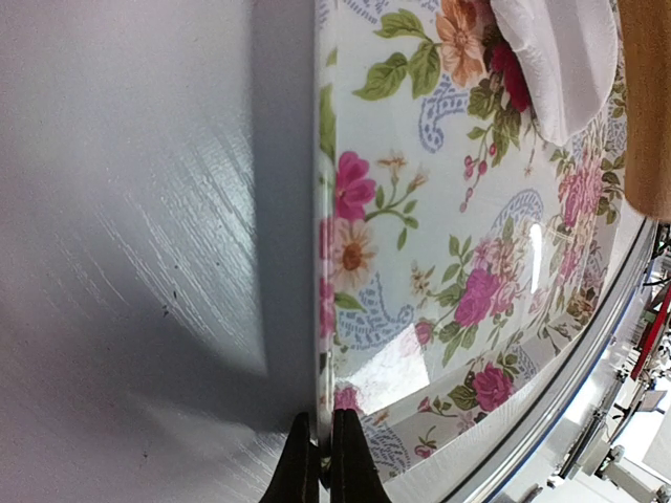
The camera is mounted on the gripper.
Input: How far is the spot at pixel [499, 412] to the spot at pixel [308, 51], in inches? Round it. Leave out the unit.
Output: 9
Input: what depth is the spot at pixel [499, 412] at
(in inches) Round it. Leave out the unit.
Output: 7
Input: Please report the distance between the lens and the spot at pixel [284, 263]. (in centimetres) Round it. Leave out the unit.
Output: 8
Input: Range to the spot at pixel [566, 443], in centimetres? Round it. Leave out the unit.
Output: 48
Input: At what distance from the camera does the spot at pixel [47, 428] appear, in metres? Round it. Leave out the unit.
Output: 0.06
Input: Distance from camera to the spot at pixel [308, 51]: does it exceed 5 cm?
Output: yes
